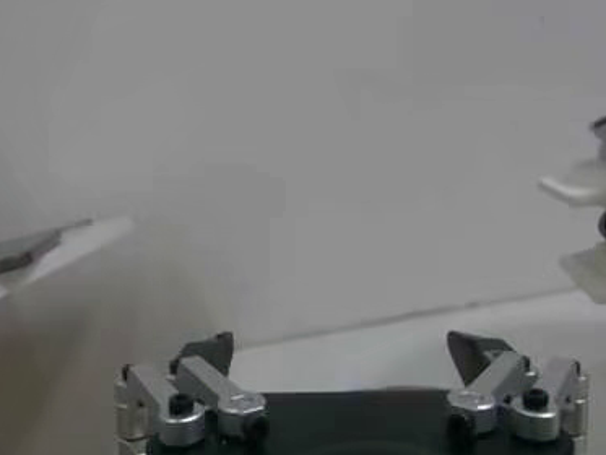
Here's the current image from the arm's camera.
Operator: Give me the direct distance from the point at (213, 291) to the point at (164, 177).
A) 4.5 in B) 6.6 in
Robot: B) 6.6 in
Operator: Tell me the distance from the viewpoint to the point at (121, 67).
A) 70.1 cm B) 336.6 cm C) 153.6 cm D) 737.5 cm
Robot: A) 70.1 cm
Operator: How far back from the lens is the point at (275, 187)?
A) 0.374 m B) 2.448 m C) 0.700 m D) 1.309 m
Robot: C) 0.700 m
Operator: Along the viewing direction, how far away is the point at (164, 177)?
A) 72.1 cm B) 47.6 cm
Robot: A) 72.1 cm
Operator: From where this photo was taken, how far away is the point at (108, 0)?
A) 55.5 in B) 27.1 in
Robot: B) 27.1 in
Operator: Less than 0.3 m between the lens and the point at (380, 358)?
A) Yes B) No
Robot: B) No
